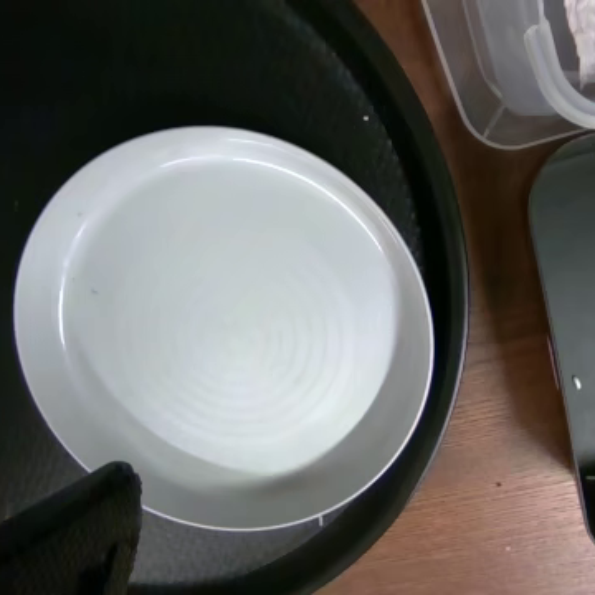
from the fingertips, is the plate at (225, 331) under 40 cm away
yep
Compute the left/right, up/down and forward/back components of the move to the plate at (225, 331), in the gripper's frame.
7.1 cm left / 5.0 cm down / 15.2 cm forward
